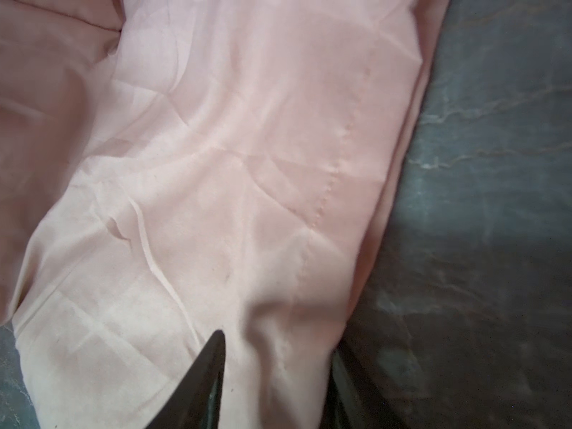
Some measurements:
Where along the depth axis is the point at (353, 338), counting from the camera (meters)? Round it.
0.10 m

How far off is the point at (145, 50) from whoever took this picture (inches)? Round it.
7 in

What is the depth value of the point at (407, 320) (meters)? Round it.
0.09 m

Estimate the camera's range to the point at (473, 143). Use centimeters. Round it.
8 cm

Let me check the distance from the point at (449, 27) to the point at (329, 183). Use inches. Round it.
3 in

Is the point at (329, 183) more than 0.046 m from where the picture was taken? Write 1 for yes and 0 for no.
1

